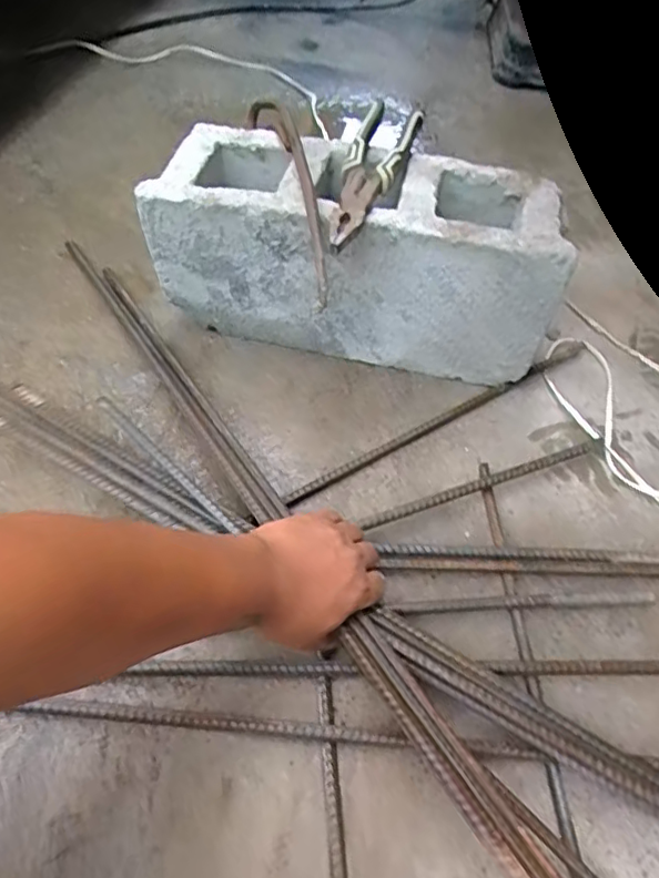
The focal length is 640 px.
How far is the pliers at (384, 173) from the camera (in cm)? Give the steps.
Opposite edges: (417, 109), (337, 252)
Real size across the view ≈ 14.8 cm
Size in pixels = √((417 − 337)² + (252 − 109)²) = 164 px
Depth = focal length × real size ÷ size in pixels = 640 × 14.8 ÷ 164 = 57.8 cm
